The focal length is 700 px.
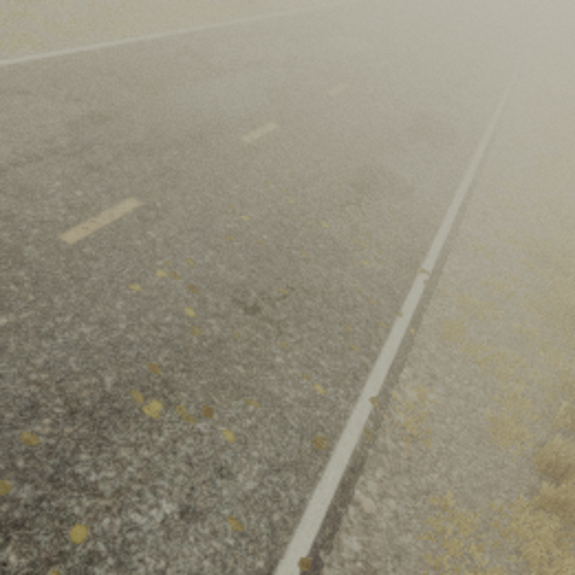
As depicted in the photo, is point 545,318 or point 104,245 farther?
point 545,318

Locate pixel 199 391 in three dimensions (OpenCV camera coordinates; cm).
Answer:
(-83, 97, 647)

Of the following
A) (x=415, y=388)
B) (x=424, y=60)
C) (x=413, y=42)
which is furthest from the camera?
(x=413, y=42)

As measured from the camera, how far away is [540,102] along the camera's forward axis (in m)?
27.6

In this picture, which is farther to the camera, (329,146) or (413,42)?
(413,42)

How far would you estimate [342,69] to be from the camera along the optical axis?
61.6 feet

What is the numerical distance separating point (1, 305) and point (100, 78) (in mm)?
6705

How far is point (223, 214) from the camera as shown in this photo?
9460mm

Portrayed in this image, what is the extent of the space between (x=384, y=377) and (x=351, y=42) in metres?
16.4

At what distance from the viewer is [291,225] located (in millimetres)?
10045

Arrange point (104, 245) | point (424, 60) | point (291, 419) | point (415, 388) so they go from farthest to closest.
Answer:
point (424, 60), point (415, 388), point (104, 245), point (291, 419)

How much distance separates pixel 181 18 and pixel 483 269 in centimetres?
1037

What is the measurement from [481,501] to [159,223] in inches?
190

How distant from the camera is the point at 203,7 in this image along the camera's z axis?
19.6 m

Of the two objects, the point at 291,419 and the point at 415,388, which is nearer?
the point at 291,419

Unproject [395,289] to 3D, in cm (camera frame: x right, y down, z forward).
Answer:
(148, 5, 988)

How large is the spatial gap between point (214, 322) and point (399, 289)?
345cm

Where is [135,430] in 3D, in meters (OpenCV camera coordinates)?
(-1.27, 1.19, 5.75)

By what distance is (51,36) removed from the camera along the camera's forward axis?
43.5ft

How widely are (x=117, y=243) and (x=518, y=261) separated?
801cm

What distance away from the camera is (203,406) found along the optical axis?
6.31 meters

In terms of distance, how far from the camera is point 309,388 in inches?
285

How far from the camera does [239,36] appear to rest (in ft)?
58.3
